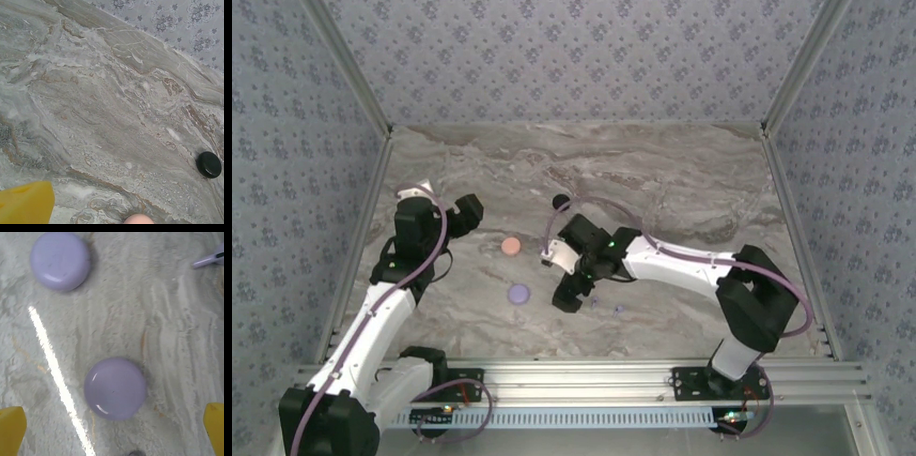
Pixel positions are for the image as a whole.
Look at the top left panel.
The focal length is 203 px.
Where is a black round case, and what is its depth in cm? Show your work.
Location: (209, 164)
Endpoints: (199, 154), (219, 175)
Span in pixels = sqrt((219 - 199)^2 + (175 - 154)^2) = 29 px
Actual span ≈ 5.0 cm
Distance = focal length * actual span / span in pixels = 203 * 5.0 / 29 = 35.0 cm
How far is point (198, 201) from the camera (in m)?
0.336
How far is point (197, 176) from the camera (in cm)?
35.9
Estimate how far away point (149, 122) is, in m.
0.369
